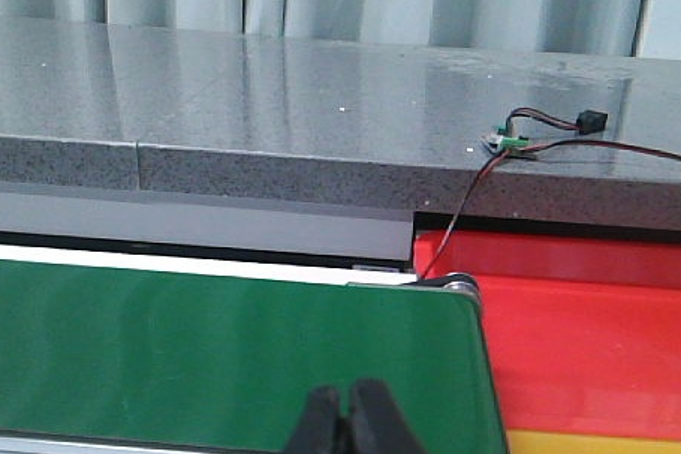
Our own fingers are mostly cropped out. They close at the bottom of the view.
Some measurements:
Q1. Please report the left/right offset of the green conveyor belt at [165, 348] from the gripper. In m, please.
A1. left: 0.090 m

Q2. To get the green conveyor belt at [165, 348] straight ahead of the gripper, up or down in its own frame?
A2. down

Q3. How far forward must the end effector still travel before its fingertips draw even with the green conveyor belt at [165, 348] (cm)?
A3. ~22.2 cm

